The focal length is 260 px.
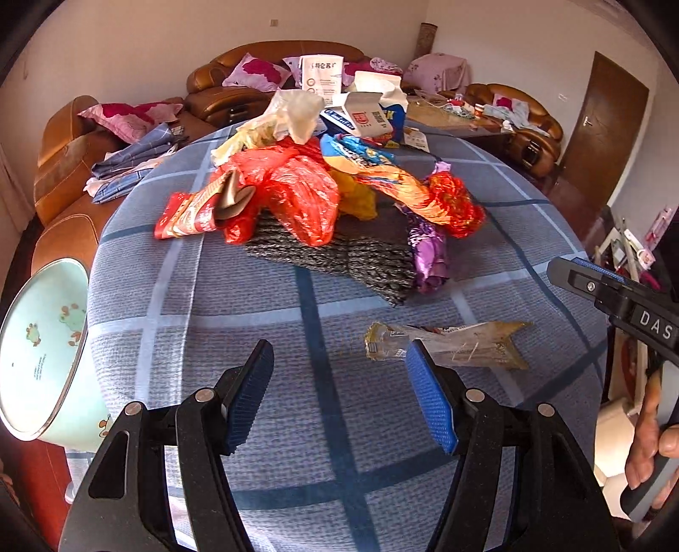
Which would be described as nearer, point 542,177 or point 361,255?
point 361,255

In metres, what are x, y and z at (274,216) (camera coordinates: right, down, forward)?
(-0.045, -0.043, 0.173)

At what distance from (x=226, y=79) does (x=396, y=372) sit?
91.70 inches

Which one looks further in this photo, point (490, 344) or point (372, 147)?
point (372, 147)

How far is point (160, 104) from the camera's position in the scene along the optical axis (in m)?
1.158

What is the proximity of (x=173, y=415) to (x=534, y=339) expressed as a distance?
0.216 metres

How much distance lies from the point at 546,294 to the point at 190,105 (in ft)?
7.560

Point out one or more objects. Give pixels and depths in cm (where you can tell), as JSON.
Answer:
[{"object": "blue-grey tablecloth", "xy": [255, 306], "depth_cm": 15.9}, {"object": "mint-green bin", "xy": [38, 340]}, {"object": "crinkled clear wrapper", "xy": [446, 346]}, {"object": "purple wrapper", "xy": [429, 255], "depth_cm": 15.4}, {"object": "orange wrapper", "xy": [399, 183], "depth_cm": 16.6}]

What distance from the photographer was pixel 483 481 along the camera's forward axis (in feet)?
0.129

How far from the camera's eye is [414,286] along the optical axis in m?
0.159

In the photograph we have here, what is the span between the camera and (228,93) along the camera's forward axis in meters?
1.351

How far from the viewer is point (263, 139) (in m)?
0.212

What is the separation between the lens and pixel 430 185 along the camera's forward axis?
0.625ft

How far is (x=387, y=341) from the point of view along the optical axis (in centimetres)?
14.9

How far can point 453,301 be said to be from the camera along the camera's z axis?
0.174 m

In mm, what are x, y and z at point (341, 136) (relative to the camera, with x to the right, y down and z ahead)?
(1, -103, 170)

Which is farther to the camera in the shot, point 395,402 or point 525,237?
point 525,237

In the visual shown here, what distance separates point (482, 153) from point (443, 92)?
10.075 ft
